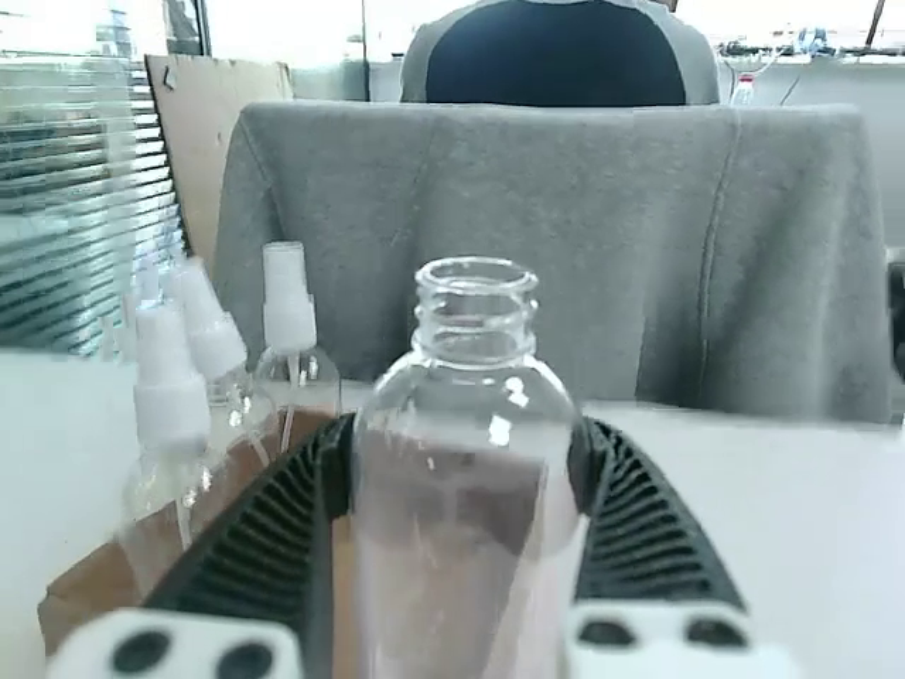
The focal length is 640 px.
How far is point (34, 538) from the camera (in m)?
0.339
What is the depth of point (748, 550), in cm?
32.2
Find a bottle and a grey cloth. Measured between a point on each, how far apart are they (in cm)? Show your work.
Bottle: pixel (467, 508), depth ≈ 11.2 cm
Grey cloth: pixel (702, 244), depth ≈ 46.9 cm
Offset in the image plane ≈ 20.1 cm
Depth offset = 46.9 - 11.2 = 35.7 cm
Straight-line distance = sqrt(offset in the image plane^2 + depth offset^2) = sqrt(20.1^2 + 35.7^2) = 41.0 cm
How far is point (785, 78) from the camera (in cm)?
215.8
